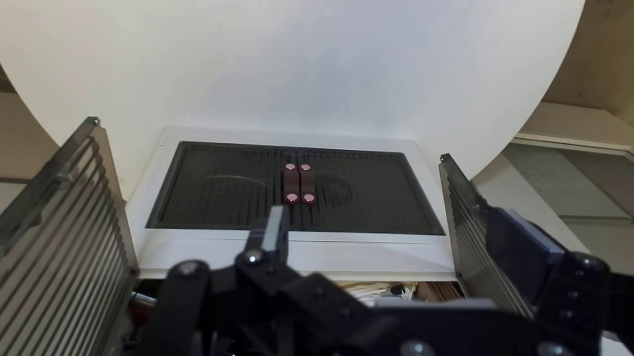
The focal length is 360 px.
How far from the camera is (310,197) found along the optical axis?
20.51 inches

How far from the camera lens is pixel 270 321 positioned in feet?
0.381

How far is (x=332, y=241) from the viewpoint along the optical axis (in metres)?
0.459

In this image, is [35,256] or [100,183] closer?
[35,256]

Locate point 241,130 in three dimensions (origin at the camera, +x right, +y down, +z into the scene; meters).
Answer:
(-0.136, -0.087, 0.653)

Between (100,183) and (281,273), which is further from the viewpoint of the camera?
(100,183)

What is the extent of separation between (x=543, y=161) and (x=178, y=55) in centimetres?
122.0

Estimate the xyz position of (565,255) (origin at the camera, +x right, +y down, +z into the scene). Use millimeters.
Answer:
(82, 26, 121)

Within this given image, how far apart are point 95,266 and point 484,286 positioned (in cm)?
38.4

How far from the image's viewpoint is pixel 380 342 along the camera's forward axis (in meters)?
0.074

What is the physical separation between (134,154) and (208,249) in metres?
0.333

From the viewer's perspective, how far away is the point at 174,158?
0.571 metres

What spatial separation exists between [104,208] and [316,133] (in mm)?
412

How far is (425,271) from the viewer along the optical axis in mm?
437

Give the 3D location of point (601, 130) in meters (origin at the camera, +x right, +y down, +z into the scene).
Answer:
(1.009, -0.173, 1.293)

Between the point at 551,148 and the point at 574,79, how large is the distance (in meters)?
0.370

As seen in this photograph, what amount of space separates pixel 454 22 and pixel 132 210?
1.803ft

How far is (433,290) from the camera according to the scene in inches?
17.49

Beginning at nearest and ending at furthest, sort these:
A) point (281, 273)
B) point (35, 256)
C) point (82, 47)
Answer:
point (281, 273)
point (35, 256)
point (82, 47)

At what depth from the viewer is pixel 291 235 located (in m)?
0.457

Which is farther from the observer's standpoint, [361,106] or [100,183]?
[361,106]

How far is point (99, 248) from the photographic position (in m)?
0.319

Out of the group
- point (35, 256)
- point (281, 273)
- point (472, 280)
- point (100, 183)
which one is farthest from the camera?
point (472, 280)
